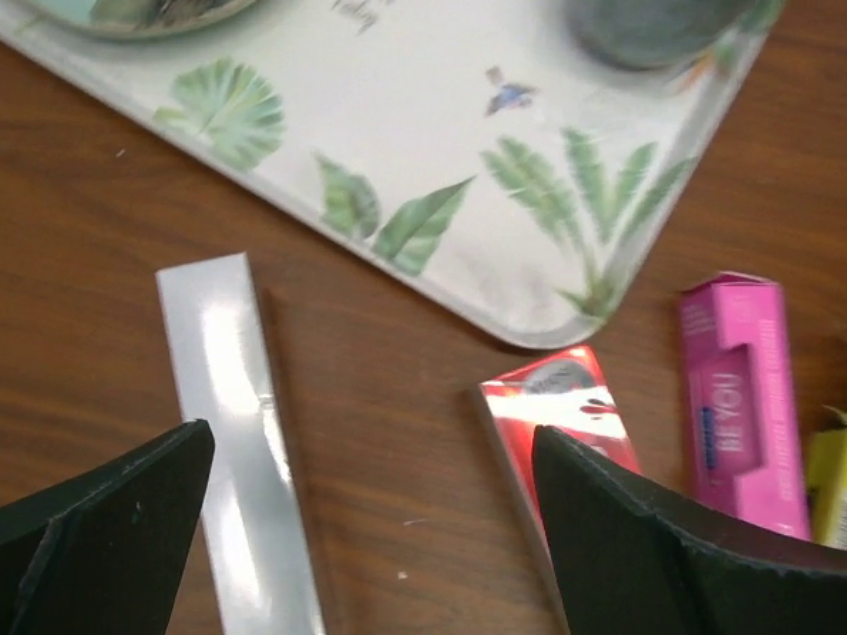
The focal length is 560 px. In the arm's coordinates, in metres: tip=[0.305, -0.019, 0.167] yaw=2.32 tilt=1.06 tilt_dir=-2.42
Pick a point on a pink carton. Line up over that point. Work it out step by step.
Pink carton: at (748, 459)
Where the gripper would land: (369, 452)
Gap right in the image ≈ 0.186 m
Gap up in the image ≈ -0.005 m
Image right, in the arm's axes = (cos(yaw), sin(yaw)) = (cos(2.32), sin(2.32)) = (-0.681, 0.732)
Image up, in the arm's axes = (-sin(yaw), cos(yaw)) = (-0.732, -0.681)
Move = gap right × image right + gap up × image up = 0.186 × (-0.681, 0.732) + (-0.005) × (-0.732, -0.681) = (-0.123, 0.140) m
Target = tip + move = (0.305, -0.019) + (-0.123, 0.140) = (0.182, 0.121) m
Distance to move = √((-0.123)² + 0.140²) = 0.186 m
Lined up to begin with (within 0.02 m)? 0.186 ≥ 0.02, so no
